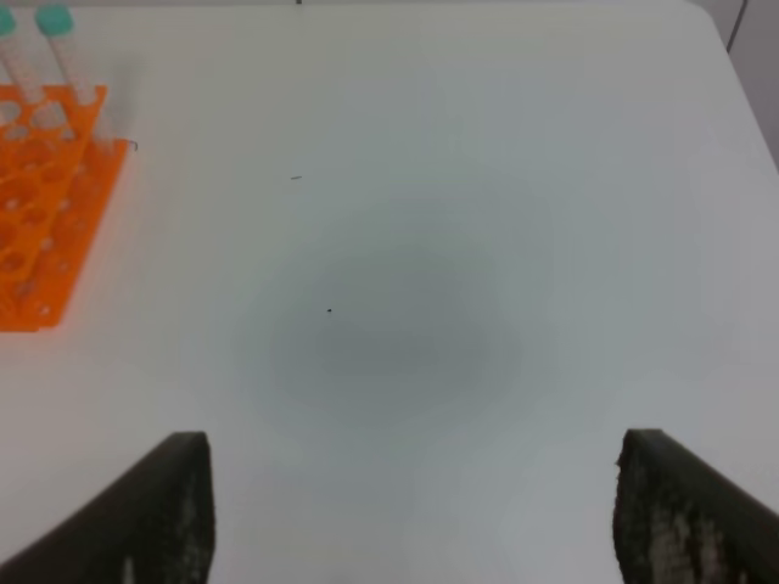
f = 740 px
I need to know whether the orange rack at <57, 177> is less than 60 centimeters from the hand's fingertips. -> Yes.
